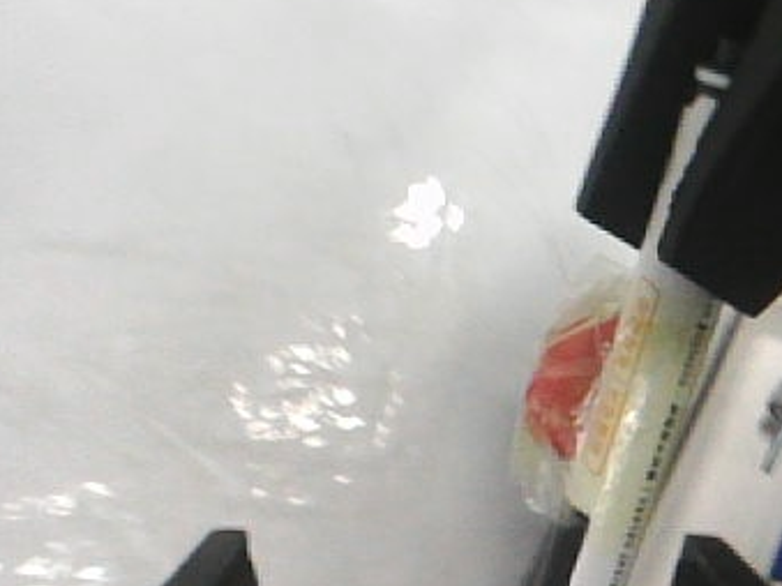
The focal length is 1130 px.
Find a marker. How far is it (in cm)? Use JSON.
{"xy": [651, 379], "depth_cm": 18.3}
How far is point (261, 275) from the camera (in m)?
0.276
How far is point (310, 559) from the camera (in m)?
0.254
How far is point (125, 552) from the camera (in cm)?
23.2
